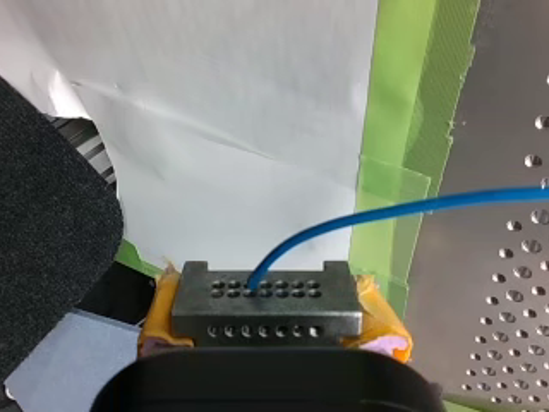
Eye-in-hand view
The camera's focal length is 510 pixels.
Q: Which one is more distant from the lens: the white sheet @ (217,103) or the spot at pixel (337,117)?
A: white sheet @ (217,103)
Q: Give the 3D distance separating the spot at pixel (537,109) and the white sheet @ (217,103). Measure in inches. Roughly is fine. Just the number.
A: 7
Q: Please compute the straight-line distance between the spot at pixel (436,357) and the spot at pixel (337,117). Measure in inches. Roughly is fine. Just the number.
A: 8
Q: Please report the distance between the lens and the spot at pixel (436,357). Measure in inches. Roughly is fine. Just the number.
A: 14
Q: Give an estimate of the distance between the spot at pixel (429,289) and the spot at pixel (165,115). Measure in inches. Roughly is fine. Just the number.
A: 9
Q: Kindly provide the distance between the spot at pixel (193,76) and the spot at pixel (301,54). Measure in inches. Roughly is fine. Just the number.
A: 4
